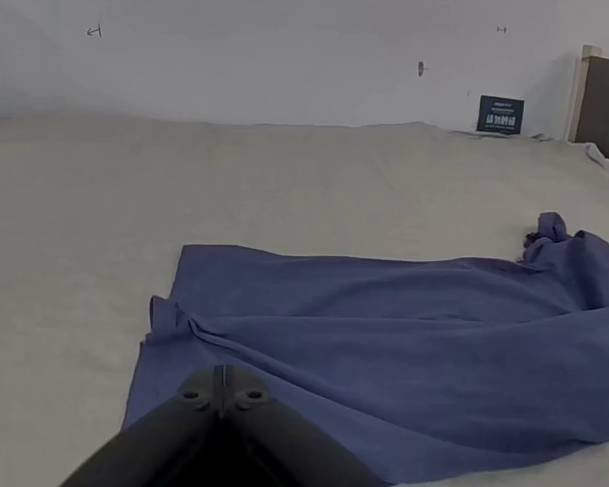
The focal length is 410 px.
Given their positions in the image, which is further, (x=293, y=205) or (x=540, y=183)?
(x=540, y=183)

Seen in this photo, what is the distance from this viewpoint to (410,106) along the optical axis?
1190 mm

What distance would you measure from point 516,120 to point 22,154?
1.441 meters

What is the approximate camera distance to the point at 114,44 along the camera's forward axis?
3.296ft

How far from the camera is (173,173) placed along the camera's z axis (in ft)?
2.274

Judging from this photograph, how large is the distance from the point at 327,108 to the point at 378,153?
35.1cm

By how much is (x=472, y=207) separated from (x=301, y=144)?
41.8cm

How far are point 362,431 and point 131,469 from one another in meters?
0.270

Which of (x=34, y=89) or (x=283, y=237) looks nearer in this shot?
(x=283, y=237)

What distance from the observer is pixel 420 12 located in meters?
1.054

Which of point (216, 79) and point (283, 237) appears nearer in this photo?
point (283, 237)

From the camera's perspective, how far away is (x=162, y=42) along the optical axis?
1.021 m

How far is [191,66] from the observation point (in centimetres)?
106.7

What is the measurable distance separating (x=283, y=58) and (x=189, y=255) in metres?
0.824

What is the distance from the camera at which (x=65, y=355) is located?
312 millimetres

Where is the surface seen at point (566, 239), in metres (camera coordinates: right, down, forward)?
(0.369, 0.005, 0.510)

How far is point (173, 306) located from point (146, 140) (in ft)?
1.957

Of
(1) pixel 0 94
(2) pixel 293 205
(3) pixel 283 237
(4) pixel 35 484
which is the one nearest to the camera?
(4) pixel 35 484

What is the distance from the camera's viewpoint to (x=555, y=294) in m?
0.457

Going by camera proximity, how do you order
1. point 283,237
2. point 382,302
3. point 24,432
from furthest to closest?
point 283,237
point 382,302
point 24,432

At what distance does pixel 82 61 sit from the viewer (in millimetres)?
1015

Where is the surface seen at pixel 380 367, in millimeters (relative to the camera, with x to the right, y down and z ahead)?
(71, 112, 360)

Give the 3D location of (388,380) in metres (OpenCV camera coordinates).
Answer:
(0.076, 0.120, 0.348)
